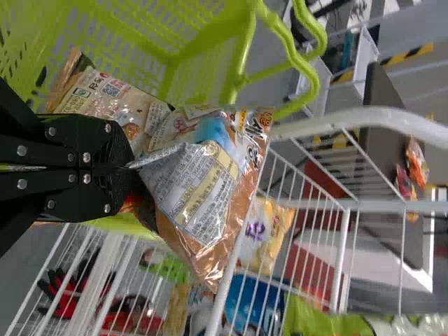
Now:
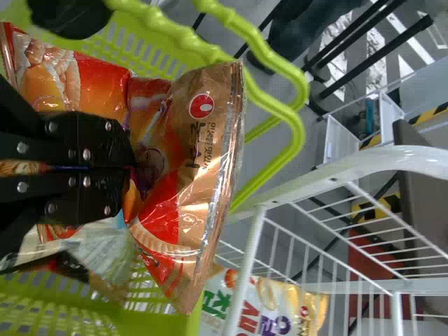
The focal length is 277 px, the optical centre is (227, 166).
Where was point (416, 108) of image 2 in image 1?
[391, 50]
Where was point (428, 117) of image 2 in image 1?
[399, 60]
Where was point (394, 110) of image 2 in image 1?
[371, 49]
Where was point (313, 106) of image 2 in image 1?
[295, 31]
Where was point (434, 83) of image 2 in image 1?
[413, 25]
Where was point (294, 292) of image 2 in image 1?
[269, 206]
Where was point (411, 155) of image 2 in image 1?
[392, 116]
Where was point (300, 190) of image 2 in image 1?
[303, 131]
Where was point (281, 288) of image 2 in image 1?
[261, 202]
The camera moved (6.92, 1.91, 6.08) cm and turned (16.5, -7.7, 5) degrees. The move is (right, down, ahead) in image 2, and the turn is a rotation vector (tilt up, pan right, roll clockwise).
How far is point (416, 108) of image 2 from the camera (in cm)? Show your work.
Match in image 1: (391, 50)
Lens distortion: small
Corrected for the turn = (391, 50) rotated by (-16.5, 7.7, -5) degrees = (421, 115)
Disparity in y = 115 − 108 = 7 px, too small to triangulate
Estimated depth ≈ 194.0 cm
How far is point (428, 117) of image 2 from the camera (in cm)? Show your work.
Match in image 1: (399, 60)
Lens distortion: small
Corrected for the turn = (399, 60) rotated by (-16.5, 7.7, -5) degrees = (433, 123)
Disparity in y = 123 − 117 = 6 px, too small to triangulate
Estimated depth ≈ 184.7 cm
